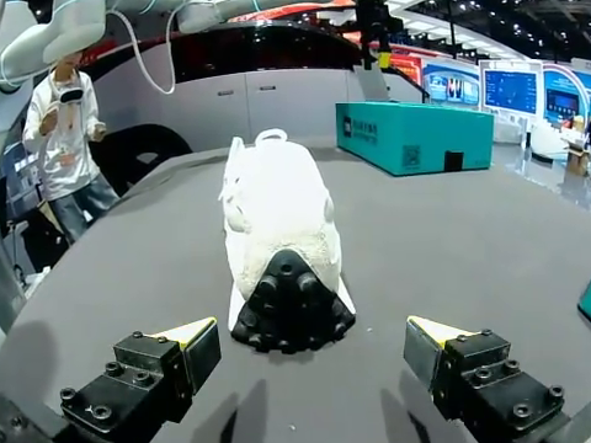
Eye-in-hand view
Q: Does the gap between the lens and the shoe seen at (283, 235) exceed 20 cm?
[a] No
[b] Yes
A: [a]
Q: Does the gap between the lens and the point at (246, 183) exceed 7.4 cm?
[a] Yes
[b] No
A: [a]
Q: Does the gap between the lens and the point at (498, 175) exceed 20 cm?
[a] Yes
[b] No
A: [a]
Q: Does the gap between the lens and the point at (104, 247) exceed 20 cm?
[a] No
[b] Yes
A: [b]
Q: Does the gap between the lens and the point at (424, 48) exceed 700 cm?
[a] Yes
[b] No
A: [b]
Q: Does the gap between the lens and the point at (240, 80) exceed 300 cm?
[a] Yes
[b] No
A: [b]
